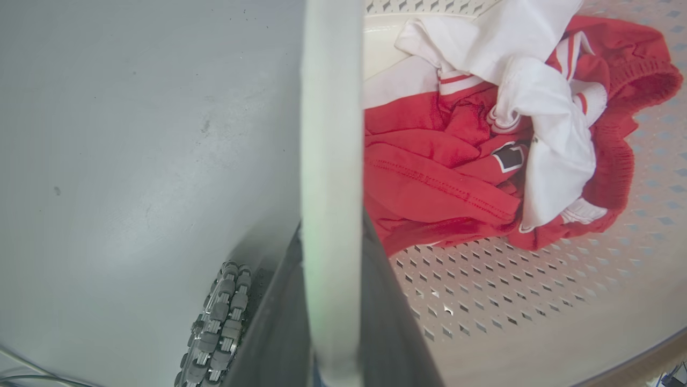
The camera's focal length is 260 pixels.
The range from the camera to pixel (233, 180) is 43.2 cm.
Measured from the camera, pixel (194, 107) is 39.6 cm away.
In camera coordinates, pixel (122, 34) has a depth of 35.3 cm.
From the lens, pixel (77, 349) is about 40.5 cm away.
